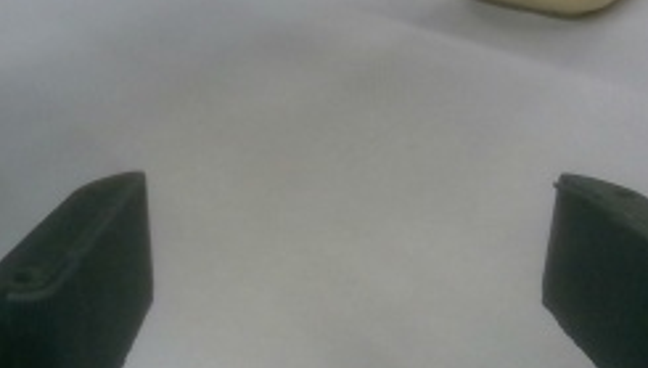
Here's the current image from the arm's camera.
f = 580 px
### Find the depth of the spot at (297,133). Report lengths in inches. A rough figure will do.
10 in

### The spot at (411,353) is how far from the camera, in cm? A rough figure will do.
17 cm

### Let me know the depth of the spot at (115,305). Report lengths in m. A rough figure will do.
0.08 m

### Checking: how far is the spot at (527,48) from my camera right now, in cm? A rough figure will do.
27 cm

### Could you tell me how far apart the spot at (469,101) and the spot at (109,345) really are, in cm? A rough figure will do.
20 cm

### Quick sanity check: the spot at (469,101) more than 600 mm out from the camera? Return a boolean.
False

